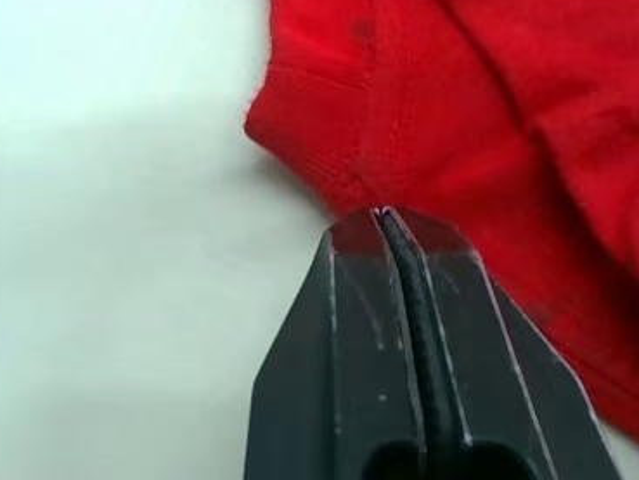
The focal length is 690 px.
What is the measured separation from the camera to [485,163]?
0.350ft

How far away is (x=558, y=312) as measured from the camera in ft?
0.32

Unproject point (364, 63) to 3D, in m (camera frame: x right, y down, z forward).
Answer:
(0.008, -0.031, 0.117)

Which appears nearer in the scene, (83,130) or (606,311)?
(606,311)

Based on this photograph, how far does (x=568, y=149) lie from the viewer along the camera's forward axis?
10.1cm

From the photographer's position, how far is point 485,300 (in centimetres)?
7.0

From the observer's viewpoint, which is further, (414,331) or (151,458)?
(151,458)

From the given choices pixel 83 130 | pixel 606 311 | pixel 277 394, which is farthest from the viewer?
pixel 83 130

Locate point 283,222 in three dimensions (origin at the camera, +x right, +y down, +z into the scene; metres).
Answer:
(-0.006, -0.003, 0.113)

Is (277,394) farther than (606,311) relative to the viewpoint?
No

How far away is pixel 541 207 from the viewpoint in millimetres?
104

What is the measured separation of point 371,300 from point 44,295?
0.250ft

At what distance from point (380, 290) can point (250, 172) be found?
5.5 cm

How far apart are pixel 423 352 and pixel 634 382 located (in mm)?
44

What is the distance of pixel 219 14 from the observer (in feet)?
0.48

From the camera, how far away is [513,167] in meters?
0.11

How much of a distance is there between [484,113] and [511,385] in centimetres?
5.9

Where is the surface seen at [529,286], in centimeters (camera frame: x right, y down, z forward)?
(3.0, 0.7, 9.9)

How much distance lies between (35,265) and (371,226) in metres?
0.07

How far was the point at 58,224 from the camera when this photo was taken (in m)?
0.13

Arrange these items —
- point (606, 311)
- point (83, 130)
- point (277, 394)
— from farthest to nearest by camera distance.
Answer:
point (83, 130), point (606, 311), point (277, 394)

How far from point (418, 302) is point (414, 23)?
68mm

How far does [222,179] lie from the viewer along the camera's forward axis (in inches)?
4.76
